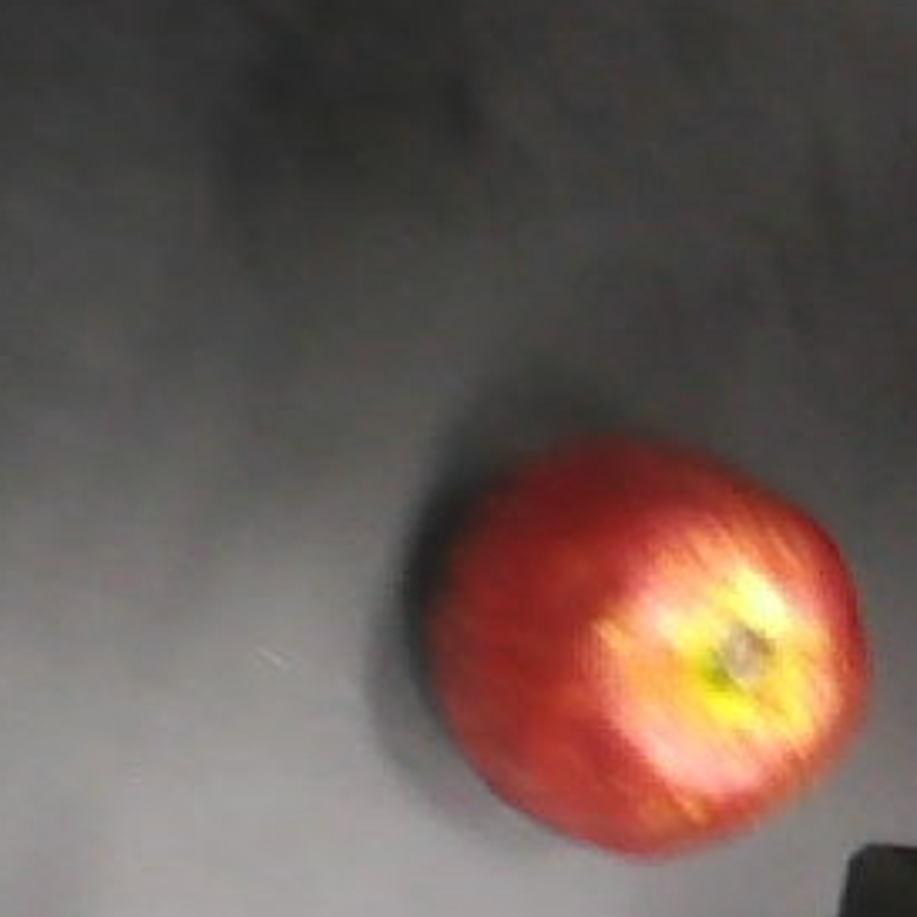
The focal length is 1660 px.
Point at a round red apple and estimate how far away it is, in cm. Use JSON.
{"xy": [649, 656], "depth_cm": 28.5}
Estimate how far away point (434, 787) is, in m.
0.350
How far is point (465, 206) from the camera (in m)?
0.361
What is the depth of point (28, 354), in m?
0.337
